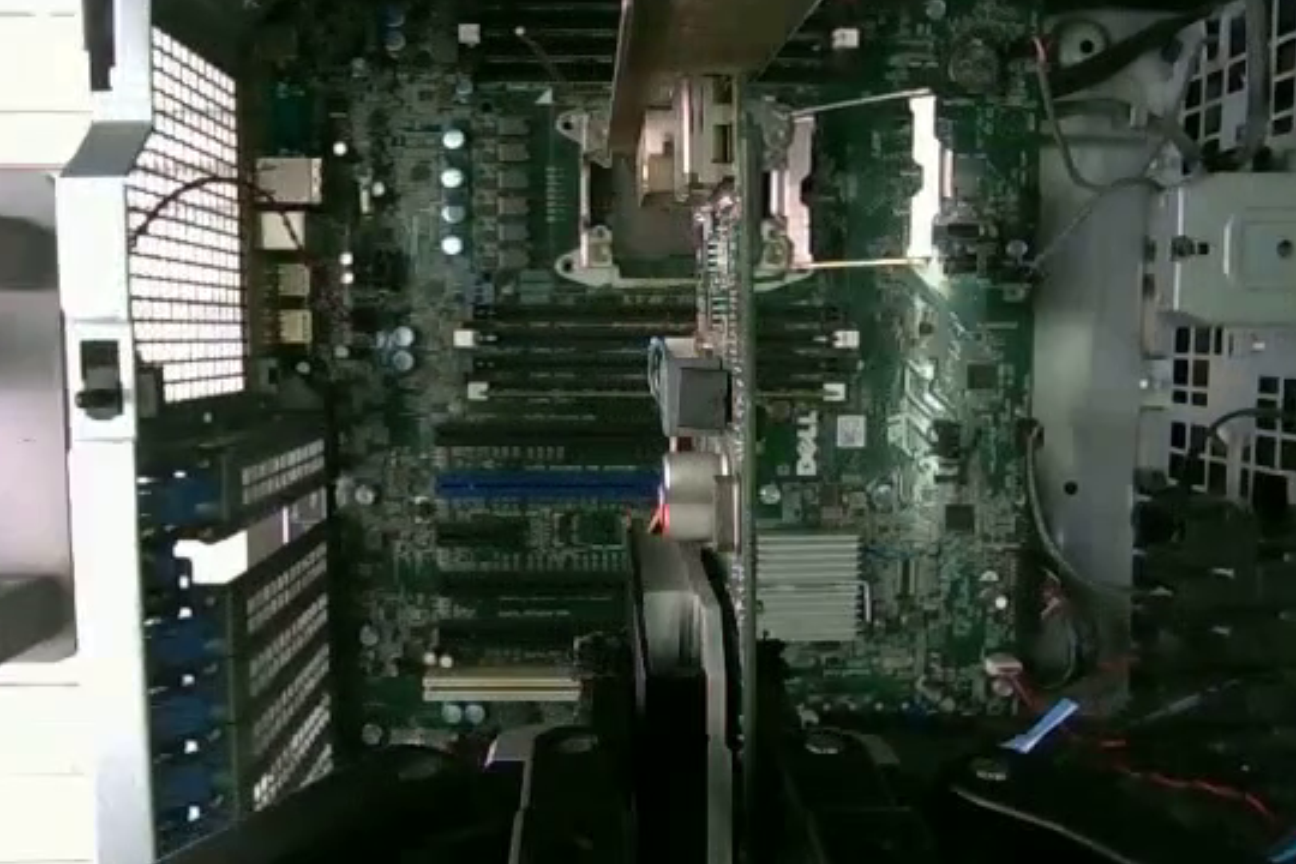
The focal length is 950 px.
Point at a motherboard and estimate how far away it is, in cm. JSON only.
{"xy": [474, 286], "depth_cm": 37.9}
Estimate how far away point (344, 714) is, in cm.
39.3
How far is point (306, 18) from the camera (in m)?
0.369
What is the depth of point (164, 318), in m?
0.278
